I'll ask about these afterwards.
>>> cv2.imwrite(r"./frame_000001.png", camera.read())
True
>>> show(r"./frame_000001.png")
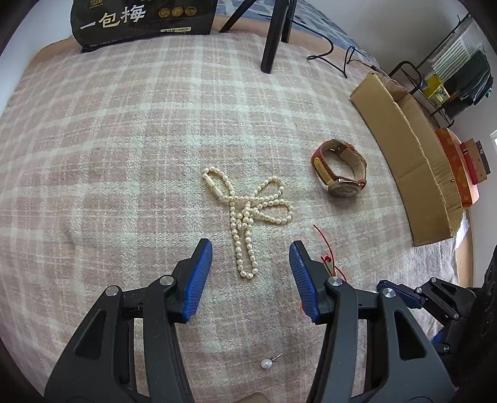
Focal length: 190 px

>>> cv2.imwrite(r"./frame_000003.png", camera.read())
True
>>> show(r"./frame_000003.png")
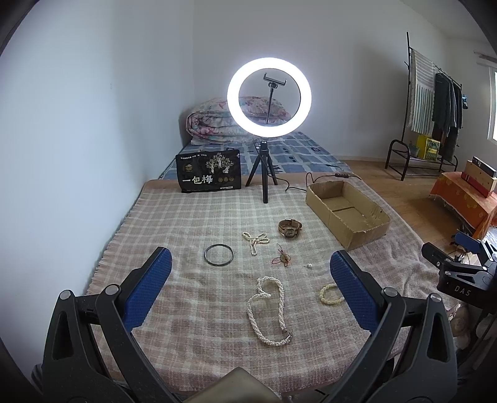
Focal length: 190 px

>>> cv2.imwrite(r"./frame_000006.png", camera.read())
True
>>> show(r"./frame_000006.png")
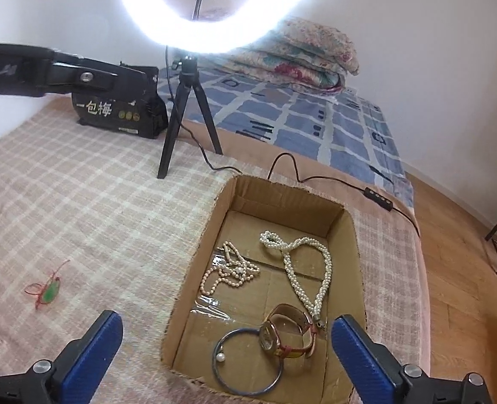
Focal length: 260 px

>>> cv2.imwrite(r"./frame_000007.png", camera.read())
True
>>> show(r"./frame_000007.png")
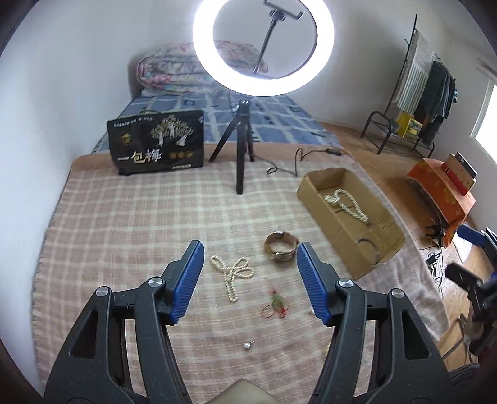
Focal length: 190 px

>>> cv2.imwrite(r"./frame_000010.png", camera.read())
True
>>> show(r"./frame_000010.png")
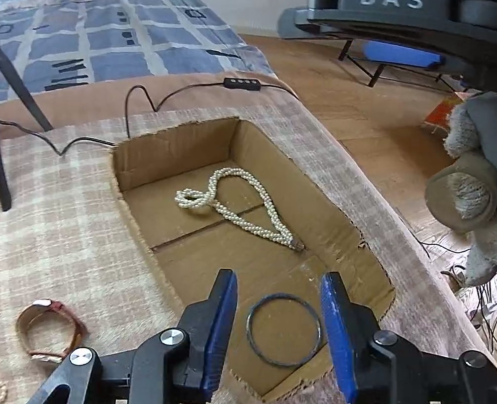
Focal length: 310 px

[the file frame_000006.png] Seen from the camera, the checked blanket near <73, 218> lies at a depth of 32 cm.
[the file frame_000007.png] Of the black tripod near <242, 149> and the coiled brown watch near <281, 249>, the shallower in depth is the coiled brown watch.
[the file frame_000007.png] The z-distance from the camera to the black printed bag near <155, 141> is 40 cm.
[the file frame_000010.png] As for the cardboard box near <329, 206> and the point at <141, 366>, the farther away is the cardboard box near <329, 206>.
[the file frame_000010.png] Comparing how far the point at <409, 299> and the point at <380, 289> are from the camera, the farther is the point at <409, 299>.
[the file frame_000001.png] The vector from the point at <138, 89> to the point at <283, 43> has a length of 26 cm.
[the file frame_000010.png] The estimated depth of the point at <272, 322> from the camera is 26 cm.
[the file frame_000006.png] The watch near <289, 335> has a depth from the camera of 25 cm.
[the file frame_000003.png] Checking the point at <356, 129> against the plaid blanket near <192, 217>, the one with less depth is the plaid blanket near <192, 217>.
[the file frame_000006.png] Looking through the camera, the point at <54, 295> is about 22 cm away.
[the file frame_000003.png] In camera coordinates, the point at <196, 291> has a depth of 35 cm.
